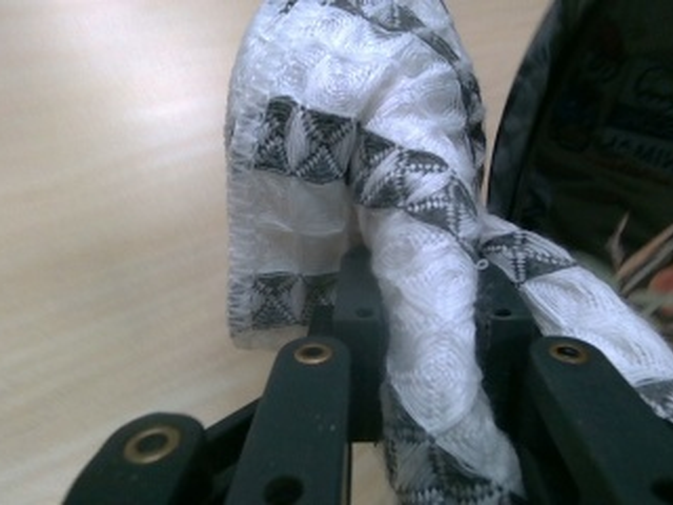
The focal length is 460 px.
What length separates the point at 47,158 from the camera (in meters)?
0.19

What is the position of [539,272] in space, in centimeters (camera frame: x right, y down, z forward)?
(3.9, 0.4, 8.5)

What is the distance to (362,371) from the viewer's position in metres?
0.08

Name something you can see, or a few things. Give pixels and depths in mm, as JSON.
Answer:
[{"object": "cloth", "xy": [385, 211], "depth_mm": 80}]

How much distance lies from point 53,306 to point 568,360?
0.15 m

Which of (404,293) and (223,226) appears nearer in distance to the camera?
(404,293)

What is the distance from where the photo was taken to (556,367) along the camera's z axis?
0.06 m

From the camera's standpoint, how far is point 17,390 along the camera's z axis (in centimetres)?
13.3

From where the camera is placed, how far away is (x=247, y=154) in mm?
88

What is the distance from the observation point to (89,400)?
13.5 centimetres

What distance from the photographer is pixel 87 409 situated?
13.3 cm

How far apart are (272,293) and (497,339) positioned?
0.161 feet

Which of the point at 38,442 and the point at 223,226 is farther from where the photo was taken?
the point at 223,226

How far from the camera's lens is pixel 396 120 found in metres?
0.08

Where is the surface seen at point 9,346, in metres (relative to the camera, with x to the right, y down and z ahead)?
(-0.096, 0.028, 0.140)

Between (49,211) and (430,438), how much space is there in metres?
0.16

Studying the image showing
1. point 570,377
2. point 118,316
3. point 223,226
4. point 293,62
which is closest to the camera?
point 570,377

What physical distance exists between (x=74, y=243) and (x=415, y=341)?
14.1 cm
